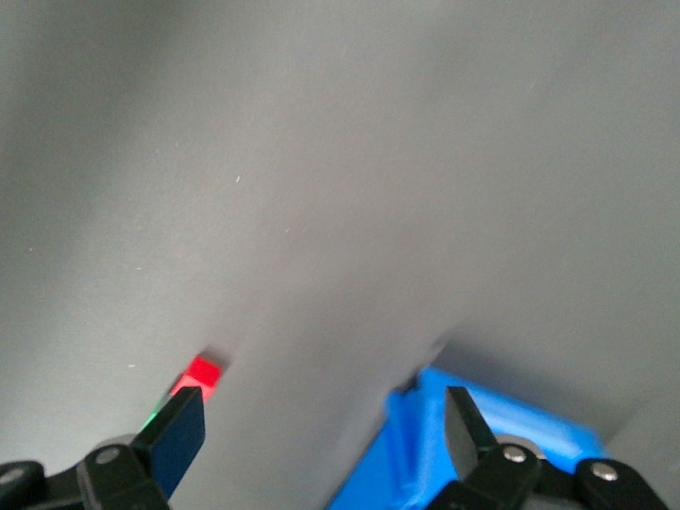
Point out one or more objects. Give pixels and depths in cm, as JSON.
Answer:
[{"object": "red cube", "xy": [203, 375], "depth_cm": 48.3}]

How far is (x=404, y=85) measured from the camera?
37.9cm

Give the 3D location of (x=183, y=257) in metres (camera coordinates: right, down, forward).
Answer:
(-0.169, 0.001, 0.433)

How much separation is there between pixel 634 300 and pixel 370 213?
0.34m

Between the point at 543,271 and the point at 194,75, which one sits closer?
the point at 194,75

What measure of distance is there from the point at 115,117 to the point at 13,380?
34.6cm

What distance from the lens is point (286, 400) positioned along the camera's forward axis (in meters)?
0.51

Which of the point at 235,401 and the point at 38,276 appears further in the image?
the point at 235,401

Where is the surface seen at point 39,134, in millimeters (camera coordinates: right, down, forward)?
(-282, -114, 379)

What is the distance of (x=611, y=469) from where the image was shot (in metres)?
0.10

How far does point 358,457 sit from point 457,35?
1.687ft

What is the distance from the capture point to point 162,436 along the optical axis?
0.390 ft

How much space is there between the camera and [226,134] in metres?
0.39

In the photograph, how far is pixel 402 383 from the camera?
0.51 metres

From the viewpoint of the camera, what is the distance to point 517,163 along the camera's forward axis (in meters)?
0.41

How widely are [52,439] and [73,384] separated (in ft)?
0.32

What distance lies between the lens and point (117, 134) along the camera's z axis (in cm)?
38.3
